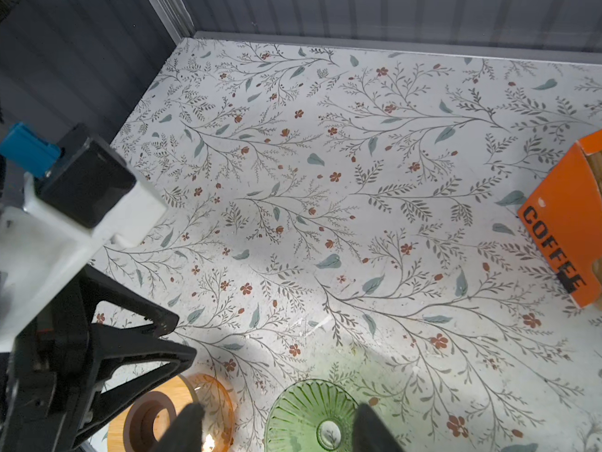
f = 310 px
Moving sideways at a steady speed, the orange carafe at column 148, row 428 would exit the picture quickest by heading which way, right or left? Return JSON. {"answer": "left"}
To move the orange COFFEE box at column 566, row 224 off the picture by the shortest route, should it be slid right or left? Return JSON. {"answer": "right"}
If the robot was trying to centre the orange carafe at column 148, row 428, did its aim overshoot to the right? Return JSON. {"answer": "yes"}
